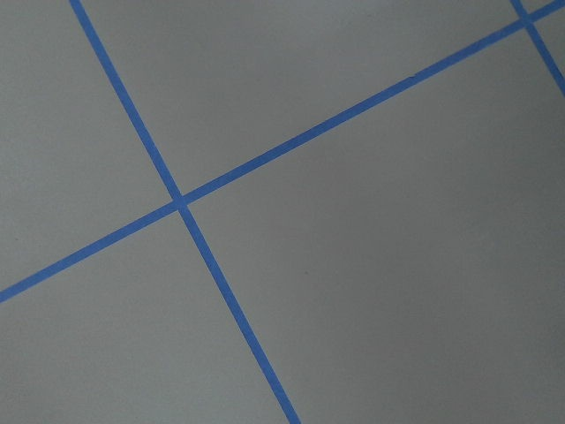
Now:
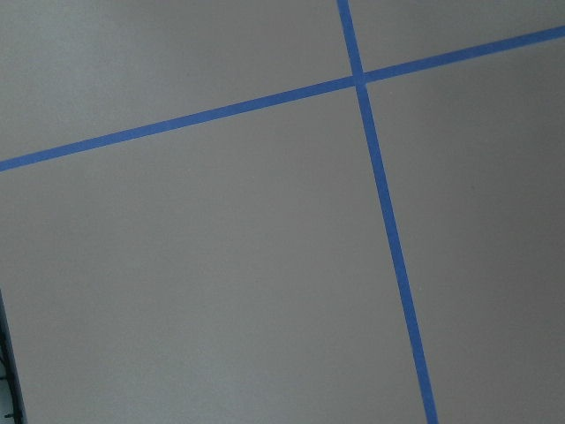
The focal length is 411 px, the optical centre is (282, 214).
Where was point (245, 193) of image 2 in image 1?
[103, 335]
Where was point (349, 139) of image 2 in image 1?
[186, 258]
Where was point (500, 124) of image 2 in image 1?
[314, 209]
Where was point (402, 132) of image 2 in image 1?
[231, 239]
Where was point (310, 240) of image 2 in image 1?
[176, 362]
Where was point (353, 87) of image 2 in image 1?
[176, 212]
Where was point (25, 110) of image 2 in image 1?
out of view
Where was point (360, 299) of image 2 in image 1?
[238, 403]
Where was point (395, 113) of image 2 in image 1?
[221, 224]
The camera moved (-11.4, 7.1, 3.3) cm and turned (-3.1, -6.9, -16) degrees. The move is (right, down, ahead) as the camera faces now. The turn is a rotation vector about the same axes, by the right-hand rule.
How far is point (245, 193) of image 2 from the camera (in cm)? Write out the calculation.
In image 1: (103, 335)
Lens distortion: small
With the camera's turn undone = (103, 335) rotated by (3.1, 6.9, 16) degrees = (139, 262)
Shift in x = 139 - 245 = -106 px
Pixels from centre = 139 - 282 = -143 px
Depth = (focal length · move right - pixels from centre · move ahead) / shift = (411 · (-11.4) - (-143) · 3.3) / (-106) = (-4685.4 - (-471.9)) / (-106) = -4213.5 / (-106) = 39.8 cm
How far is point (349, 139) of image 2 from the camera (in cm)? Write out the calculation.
In image 1: (186, 258)
Lens distortion: small
With the camera's turn undone = (186, 258) rotated by (3.1, 6.9, 16) degrees = (231, 214)
Shift in x = 231 - 349 = -118 px
Pixels from centre = 231 - 282 = -51 px
Depth = (focal length · move right - pixels from centre · move ahead) / shift = (411 · (-11.4) - (-51) · 3.3) / (-118) = (-4685.4 - (-168.3)) / (-118) = -4517.1 / (-118) = 38.3 cm
